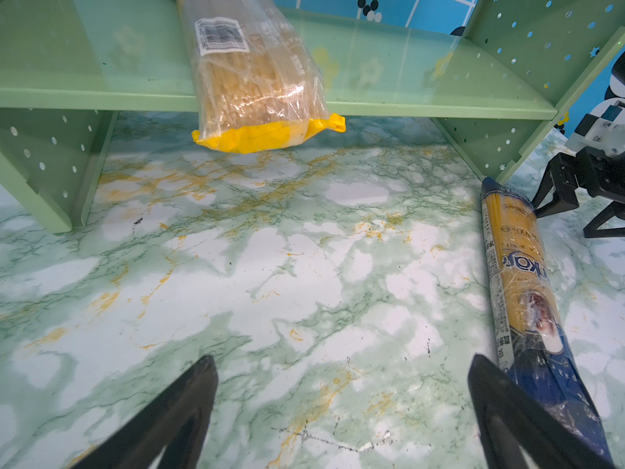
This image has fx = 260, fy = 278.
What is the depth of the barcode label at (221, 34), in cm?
13.3
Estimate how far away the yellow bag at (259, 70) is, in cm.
13.0
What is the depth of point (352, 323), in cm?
23.1
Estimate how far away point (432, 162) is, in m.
0.408
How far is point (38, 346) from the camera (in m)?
0.176
